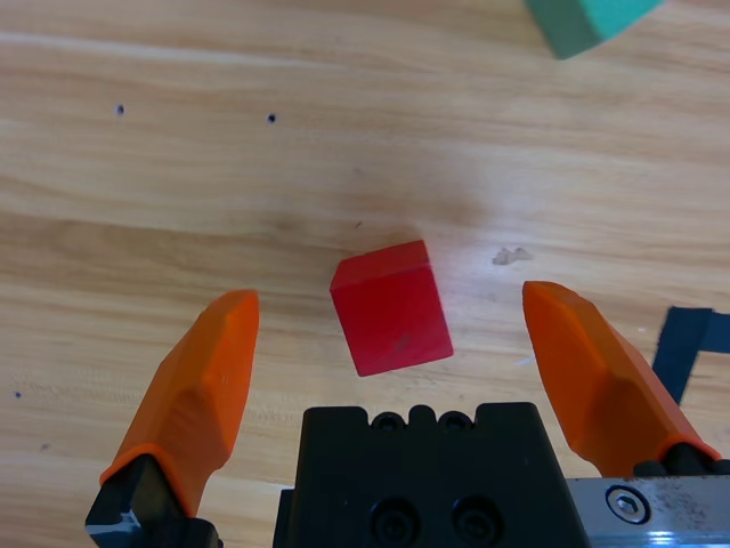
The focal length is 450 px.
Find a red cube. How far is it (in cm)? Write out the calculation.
Location: (383, 291)
Endpoints: (341, 323), (438, 296)
Size in the image = sqrt((438 - 341)^2 + (323 - 296)^2) = 101 px
Actual size: about 3.8 cm
Depth = focal length * actual size / size in the image = 450 * 3.8 / 101 = 16.9 cm
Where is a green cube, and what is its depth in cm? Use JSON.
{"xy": [576, 25], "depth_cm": 14.9}
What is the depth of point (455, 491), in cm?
6.6
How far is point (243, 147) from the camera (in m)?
0.197
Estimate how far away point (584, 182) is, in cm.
19.2
